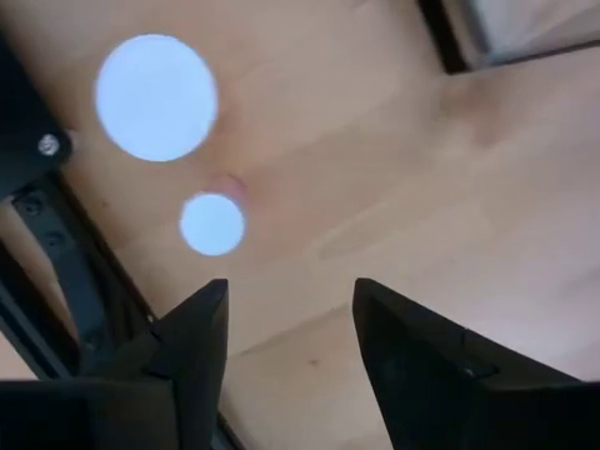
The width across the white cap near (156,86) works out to 4 centimeters.
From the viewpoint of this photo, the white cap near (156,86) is 14 centimeters away.
